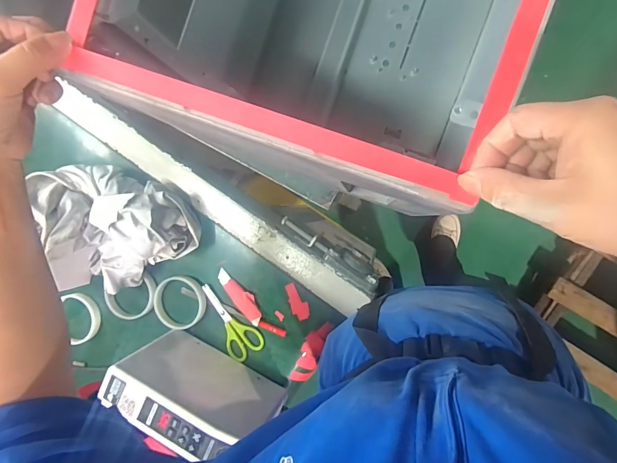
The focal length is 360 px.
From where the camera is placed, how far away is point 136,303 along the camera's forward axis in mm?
607

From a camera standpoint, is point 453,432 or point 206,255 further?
point 206,255

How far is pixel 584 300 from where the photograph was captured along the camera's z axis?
108.5cm

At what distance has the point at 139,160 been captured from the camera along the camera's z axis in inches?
23.44

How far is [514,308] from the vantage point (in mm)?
439

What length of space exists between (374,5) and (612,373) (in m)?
1.23

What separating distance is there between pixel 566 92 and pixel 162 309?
136.4 centimetres

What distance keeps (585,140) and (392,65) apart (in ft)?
1.39

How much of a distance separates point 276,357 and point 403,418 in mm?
370

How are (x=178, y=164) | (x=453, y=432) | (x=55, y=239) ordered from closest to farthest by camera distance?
1. (x=453, y=432)
2. (x=55, y=239)
3. (x=178, y=164)

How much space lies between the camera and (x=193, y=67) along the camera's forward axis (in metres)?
0.39

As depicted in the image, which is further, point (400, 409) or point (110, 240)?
point (110, 240)

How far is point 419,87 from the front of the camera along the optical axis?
1.682ft

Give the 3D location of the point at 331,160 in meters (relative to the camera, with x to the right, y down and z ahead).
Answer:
(0.015, -0.045, 0.232)

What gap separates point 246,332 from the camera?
0.57 metres

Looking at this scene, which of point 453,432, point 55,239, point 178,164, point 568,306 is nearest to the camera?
point 453,432

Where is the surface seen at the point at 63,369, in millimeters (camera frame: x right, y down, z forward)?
(-191, 108, 293)

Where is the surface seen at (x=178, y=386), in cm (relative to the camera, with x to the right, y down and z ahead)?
(-17.7, 21.1, 50.8)

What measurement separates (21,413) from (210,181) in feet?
1.25

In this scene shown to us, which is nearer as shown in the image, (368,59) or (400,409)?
(400,409)

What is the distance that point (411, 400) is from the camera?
239 mm

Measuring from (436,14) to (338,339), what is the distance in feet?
1.55

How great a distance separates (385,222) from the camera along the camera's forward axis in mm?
1271
